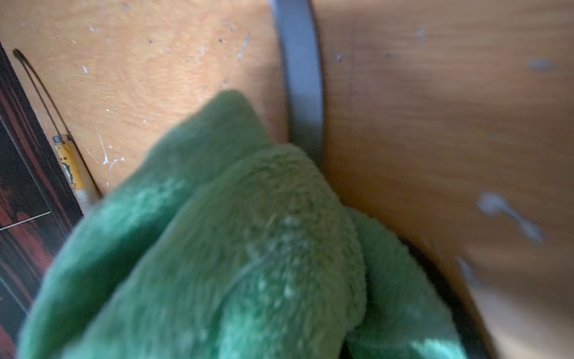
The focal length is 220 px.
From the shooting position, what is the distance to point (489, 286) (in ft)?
0.222

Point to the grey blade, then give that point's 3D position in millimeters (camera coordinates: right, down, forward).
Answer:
[303,71], at (6, -37, 81)

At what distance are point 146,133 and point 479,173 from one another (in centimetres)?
21.0

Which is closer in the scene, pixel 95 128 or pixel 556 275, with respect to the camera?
pixel 556 275

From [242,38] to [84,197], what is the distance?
38.3cm

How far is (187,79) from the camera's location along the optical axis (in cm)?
12.7

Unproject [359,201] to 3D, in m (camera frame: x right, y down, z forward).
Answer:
(0.029, 0.008, 0.086)

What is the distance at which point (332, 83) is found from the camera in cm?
7.7

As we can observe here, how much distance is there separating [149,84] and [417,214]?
0.572 ft

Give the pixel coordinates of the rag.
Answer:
[236,260]

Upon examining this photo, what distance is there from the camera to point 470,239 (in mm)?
67

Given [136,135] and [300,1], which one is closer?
[300,1]

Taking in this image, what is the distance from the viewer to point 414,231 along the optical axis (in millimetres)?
77

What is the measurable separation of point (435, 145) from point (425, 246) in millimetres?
34

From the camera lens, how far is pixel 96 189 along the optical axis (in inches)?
13.76

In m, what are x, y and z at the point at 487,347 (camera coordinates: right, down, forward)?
(0.071, 0.055, 0.074)

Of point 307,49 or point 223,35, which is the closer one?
point 307,49

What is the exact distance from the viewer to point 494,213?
0.199 feet

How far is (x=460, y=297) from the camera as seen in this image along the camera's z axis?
0.244 ft
